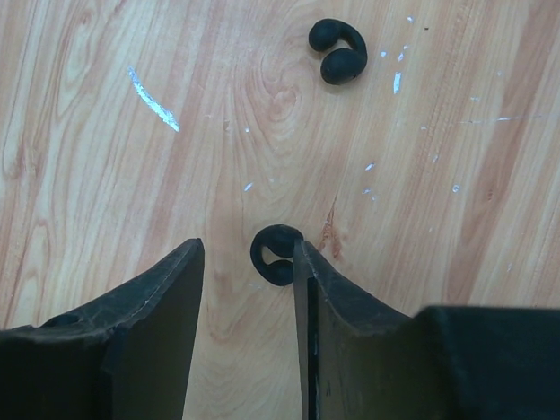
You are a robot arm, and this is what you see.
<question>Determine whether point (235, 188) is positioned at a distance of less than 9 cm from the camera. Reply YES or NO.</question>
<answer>NO</answer>
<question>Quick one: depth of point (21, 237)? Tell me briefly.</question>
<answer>Point (21, 237) is at a depth of 16.9 cm.</answer>
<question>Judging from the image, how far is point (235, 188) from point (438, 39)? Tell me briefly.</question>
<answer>The distance of point (235, 188) from point (438, 39) is about 10.9 cm.</answer>
